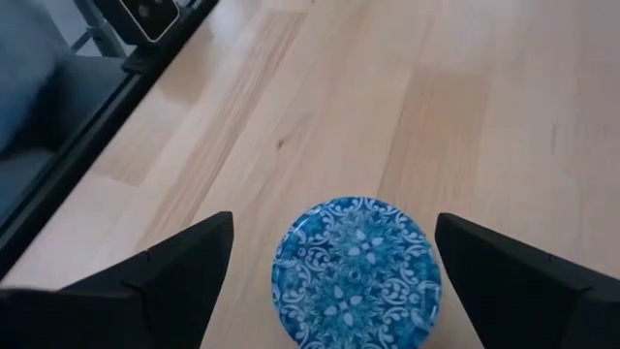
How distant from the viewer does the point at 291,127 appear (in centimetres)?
20.2

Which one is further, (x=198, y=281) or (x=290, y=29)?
(x=290, y=29)

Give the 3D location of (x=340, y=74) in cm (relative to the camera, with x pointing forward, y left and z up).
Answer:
(21.8, -2.2, 6.8)

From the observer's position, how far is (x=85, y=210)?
0.20 metres

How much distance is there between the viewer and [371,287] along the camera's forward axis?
0.365 ft

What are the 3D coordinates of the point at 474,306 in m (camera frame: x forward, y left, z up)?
(0.086, -0.046, -0.037)

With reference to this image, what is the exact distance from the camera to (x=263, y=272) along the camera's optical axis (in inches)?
6.23

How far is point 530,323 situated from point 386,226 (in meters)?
0.06

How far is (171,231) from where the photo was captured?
0.585ft

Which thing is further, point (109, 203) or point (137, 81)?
point (137, 81)

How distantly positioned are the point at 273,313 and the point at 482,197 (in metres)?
0.12

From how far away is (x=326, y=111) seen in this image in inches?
8.01

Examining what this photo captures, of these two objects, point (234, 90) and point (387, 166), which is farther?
point (234, 90)

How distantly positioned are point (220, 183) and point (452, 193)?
5.16 inches

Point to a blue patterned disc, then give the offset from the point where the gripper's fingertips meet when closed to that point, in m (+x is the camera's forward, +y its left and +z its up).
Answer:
(357, 273), offset (0.005, -0.007, -0.018)

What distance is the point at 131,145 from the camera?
216mm

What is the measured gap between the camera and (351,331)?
0.345 ft

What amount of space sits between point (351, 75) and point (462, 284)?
0.16m
